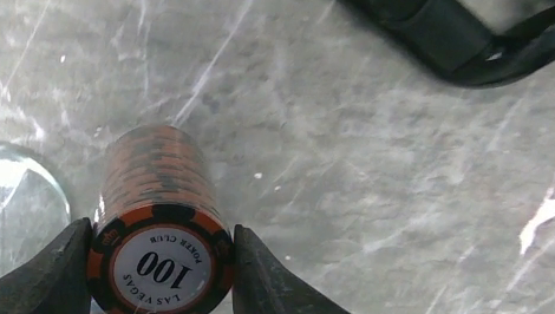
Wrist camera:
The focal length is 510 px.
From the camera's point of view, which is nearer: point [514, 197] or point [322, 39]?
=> Point [322, 39].
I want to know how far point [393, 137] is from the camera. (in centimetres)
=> 24.1 cm.
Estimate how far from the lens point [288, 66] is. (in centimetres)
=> 21.6 cm.
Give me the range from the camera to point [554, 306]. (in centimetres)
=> 30.1 cm.
